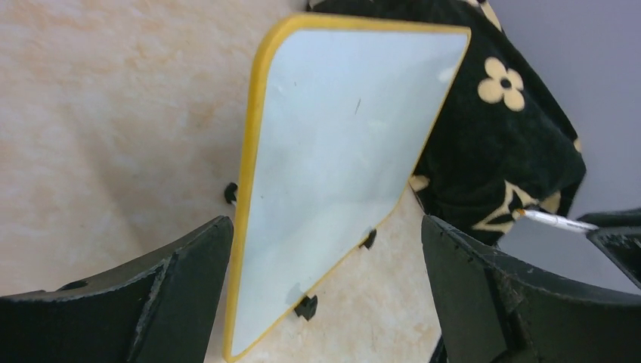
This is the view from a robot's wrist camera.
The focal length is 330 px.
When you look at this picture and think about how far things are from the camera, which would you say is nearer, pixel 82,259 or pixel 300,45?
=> pixel 300,45
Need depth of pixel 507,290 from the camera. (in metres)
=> 0.078
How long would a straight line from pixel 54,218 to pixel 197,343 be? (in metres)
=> 0.226
